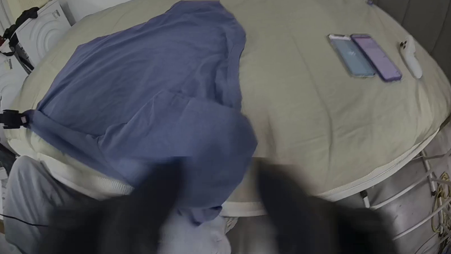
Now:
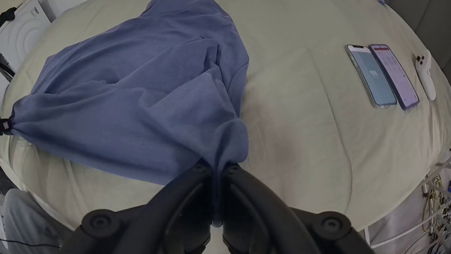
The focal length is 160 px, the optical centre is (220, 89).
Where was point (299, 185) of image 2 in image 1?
[283, 121]
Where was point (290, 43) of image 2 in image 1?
[278, 33]
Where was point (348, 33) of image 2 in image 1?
[331, 27]
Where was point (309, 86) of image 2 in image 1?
[291, 59]
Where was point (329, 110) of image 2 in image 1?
[307, 74]
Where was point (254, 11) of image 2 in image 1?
[253, 13]
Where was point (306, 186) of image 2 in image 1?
[289, 122]
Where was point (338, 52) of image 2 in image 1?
[320, 40]
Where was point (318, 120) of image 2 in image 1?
[298, 80]
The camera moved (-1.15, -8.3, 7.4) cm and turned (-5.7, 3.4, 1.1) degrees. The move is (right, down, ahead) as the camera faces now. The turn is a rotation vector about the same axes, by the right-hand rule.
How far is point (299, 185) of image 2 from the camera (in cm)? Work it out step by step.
Match in image 1: (283, 121)
Lens distortion: too large to triangulate
Depth by eye ~ 14.1 cm
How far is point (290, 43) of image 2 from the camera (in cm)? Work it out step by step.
Match in image 1: (278, 33)
Lens distortion: too large to triangulate
Depth by eye ~ 26.1 cm
